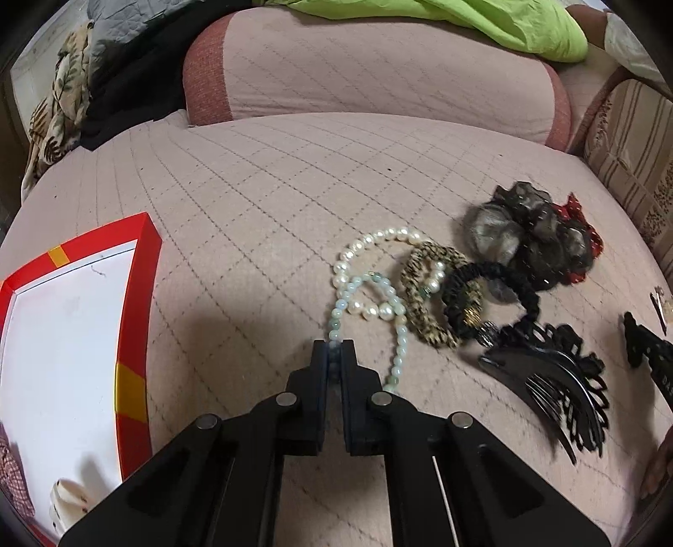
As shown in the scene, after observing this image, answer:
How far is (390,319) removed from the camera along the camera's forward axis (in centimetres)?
14.0

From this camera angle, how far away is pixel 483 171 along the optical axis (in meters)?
0.233

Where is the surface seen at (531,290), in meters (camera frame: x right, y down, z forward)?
(0.109, 0.005, 0.112)

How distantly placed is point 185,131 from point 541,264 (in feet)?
1.511

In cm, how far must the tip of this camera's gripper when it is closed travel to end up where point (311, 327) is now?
1.6

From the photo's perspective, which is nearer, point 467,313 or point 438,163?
point 467,313

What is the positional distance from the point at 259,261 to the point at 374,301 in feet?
0.247

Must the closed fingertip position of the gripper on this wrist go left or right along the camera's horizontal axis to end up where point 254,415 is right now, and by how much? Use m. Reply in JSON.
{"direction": "left", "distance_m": 0.022}

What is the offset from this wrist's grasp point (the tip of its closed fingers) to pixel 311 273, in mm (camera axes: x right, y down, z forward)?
(-14, -40, 25)

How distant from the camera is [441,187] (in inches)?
8.18

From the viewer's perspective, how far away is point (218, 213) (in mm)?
184

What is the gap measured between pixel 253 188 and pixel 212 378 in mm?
154

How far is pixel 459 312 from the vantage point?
12.8 cm

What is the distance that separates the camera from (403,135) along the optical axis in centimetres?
26.8

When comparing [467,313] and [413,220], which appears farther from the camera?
[413,220]

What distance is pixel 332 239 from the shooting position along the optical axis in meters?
0.171

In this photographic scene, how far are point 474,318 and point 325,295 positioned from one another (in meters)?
0.086

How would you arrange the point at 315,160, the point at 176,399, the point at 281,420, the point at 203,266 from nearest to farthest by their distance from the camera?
the point at 281,420 → the point at 176,399 → the point at 203,266 → the point at 315,160

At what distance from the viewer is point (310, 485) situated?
91 millimetres

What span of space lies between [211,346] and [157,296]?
0.192ft

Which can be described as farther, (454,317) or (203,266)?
(203,266)

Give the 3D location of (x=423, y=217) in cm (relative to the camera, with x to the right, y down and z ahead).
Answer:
(6.9, -4.9, 18.5)

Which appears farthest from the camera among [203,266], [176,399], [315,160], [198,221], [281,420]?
[315,160]

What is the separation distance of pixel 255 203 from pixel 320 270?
8.4cm

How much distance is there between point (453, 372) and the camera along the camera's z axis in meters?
0.123

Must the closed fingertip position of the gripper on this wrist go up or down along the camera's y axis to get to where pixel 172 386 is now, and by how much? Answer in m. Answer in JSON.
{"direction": "down", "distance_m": 0.022}

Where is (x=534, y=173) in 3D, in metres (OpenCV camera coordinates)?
(0.272, -0.146, 0.249)
